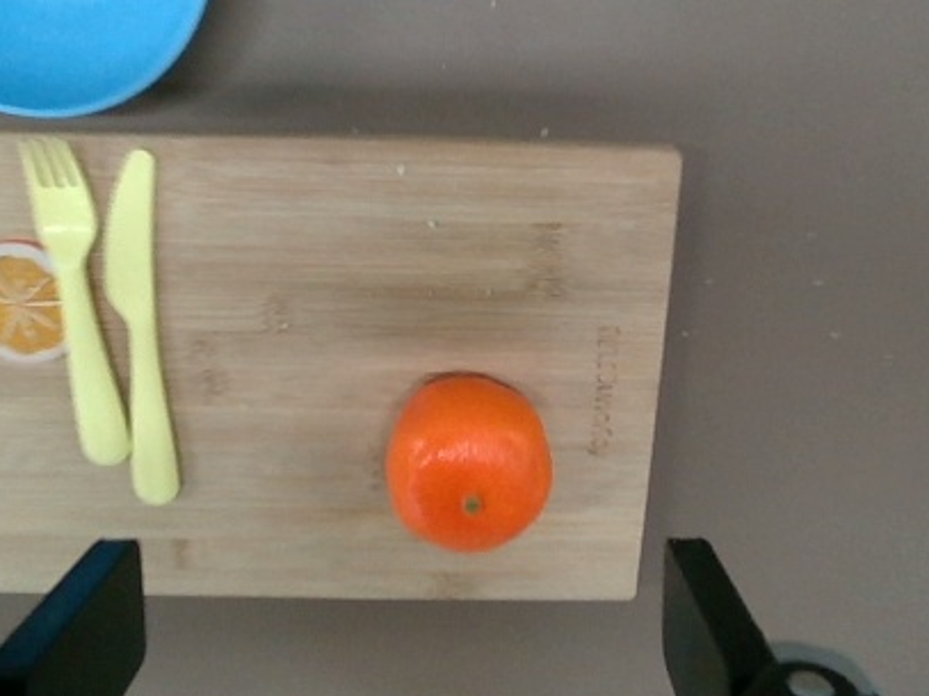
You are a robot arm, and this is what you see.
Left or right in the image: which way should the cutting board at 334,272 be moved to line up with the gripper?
right
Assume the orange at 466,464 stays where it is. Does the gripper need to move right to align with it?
Yes.
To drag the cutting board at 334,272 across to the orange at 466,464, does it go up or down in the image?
down
